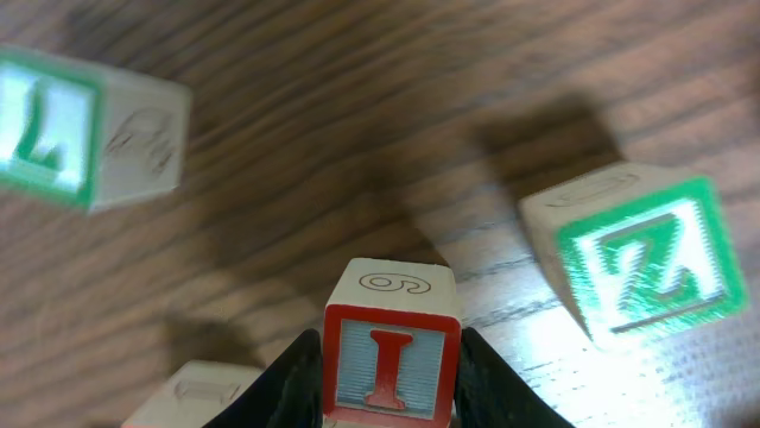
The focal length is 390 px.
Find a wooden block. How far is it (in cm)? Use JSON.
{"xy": [626, 231], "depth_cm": 7.5}
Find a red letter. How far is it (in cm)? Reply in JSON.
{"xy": [392, 340], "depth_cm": 8.4}
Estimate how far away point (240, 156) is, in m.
0.112
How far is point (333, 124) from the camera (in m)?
0.107
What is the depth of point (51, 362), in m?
0.136
